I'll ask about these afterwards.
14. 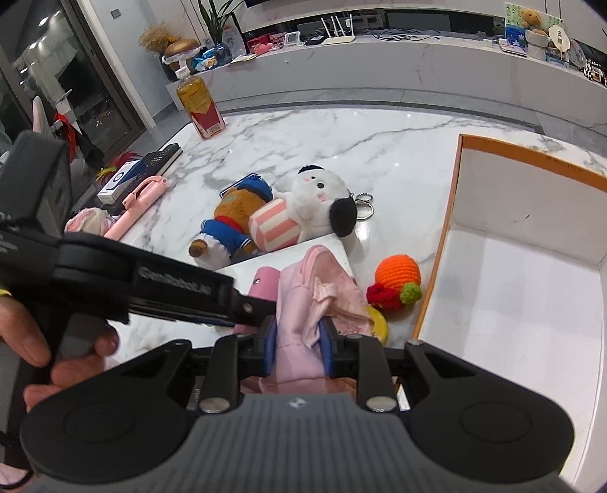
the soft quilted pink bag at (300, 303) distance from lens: 12 centimetres
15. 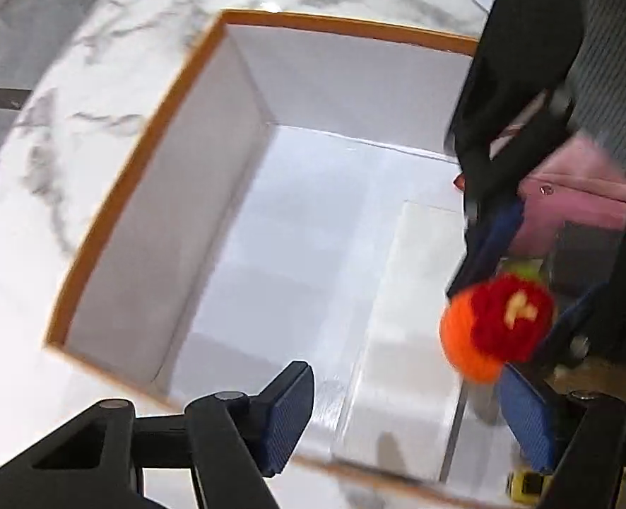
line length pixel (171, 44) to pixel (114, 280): 26 centimetres
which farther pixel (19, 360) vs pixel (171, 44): Pixel (171, 44)
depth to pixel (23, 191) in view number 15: 40 centimetres
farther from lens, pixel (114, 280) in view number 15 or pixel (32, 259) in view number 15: Pixel (32, 259) in view number 15
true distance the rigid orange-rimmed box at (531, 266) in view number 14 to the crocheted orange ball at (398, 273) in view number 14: 16 centimetres
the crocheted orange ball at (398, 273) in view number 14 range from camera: 23 centimetres
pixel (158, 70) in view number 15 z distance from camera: 40 centimetres
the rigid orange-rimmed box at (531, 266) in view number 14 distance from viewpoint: 22 centimetres
